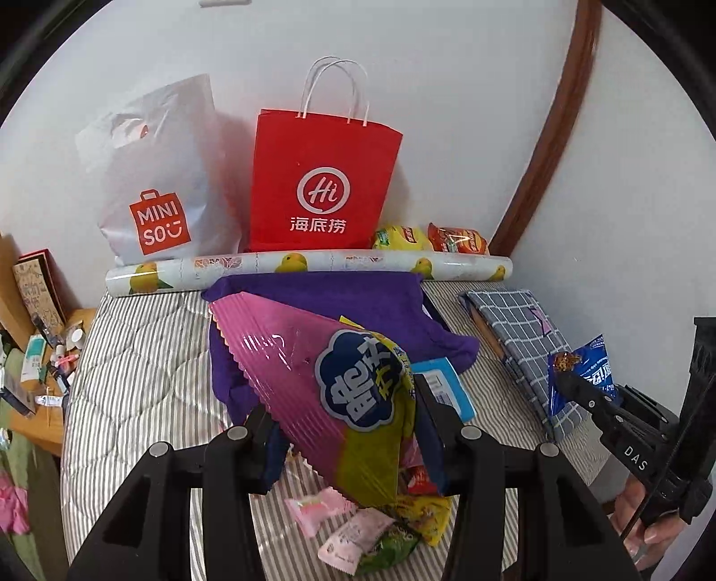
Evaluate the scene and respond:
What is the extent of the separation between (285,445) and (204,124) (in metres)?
0.39

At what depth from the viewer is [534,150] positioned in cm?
53.6

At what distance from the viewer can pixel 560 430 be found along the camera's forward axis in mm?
311

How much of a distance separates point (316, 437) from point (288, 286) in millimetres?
366

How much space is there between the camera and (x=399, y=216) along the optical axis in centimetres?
61.6

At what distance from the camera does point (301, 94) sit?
1.166ft

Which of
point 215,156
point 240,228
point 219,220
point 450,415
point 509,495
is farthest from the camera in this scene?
point 240,228

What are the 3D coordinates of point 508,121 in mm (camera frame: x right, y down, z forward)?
(374, -455, 465)

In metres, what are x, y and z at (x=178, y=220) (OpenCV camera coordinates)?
(-0.258, -0.134, 0.332)

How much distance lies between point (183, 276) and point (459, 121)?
613 millimetres

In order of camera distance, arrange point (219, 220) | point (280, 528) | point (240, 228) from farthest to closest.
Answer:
point (240, 228) → point (219, 220) → point (280, 528)

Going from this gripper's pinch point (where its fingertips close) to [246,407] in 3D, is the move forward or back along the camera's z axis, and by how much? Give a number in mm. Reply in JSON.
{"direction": "forward", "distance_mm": 134}

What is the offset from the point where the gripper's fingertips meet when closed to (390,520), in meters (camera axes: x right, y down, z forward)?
(0.034, 0.153, 0.061)

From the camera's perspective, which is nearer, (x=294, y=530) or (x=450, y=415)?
(x=450, y=415)

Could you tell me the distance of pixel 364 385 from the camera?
9.0 centimetres

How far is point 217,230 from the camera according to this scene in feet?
1.26

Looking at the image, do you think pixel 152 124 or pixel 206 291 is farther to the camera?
pixel 206 291

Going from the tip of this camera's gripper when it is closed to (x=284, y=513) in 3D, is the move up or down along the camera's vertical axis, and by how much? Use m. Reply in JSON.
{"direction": "down", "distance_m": 0.167}

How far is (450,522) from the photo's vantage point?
0.747 feet

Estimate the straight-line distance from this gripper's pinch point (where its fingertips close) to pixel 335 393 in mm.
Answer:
45

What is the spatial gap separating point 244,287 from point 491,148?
2.072ft

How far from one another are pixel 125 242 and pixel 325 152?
34.4 cm

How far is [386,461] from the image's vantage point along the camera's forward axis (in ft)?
0.28

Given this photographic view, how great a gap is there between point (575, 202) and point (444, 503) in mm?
730

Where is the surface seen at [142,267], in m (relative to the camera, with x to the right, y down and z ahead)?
(-0.329, -0.068, 0.334)

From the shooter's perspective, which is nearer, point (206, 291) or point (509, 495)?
point (509, 495)

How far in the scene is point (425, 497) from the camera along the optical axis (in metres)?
0.21
